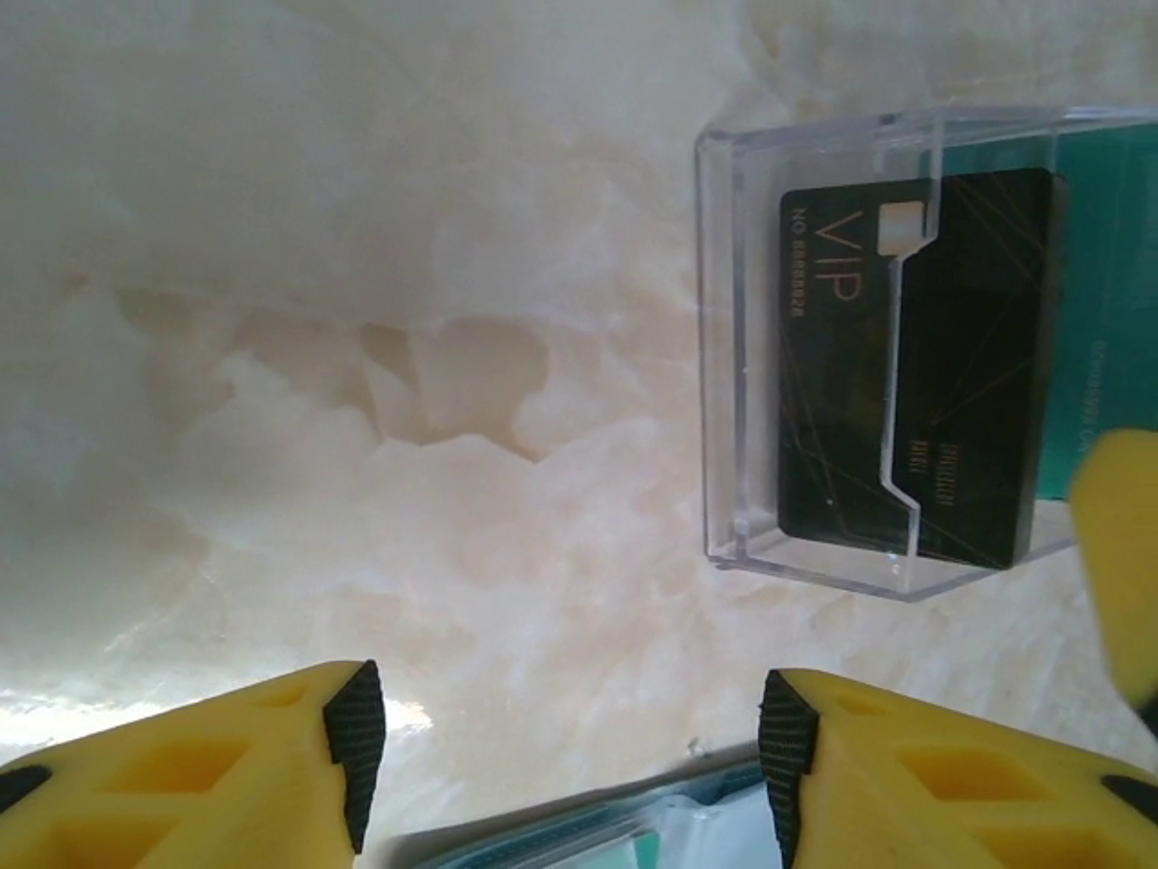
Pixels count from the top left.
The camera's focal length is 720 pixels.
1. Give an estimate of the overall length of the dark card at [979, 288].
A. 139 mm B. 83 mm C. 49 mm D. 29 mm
B
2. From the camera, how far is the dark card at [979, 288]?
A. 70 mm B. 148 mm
B
